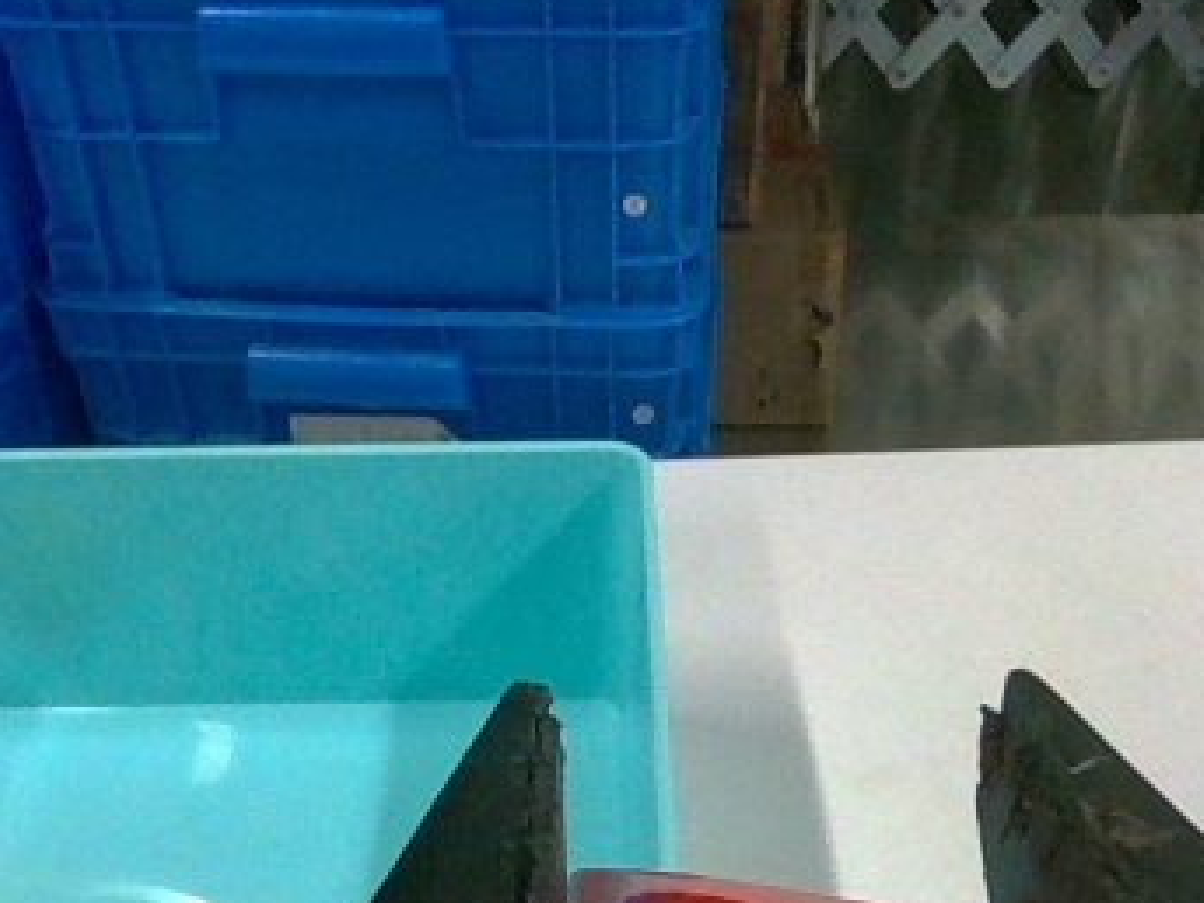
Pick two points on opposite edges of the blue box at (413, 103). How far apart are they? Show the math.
Physical size ≈ 31.0 cm
Edges: (37, 152), (720, 64)
Size in pixels = sqrt((720 - 37)^2 + (152 - 64)^2) = 689 px
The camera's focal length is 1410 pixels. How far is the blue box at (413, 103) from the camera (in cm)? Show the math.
Distance = focal length * physical size / size in pixels = 1410 * 31.0 / 689 = 63.4 cm
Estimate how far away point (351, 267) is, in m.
0.652
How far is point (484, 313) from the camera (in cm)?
65.6
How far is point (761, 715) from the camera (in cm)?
48.2
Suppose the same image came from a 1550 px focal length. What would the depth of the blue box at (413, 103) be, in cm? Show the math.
Distance = focal length * physical size / size in pixels = 1550 * 31.0 / 689 = 69.7 cm
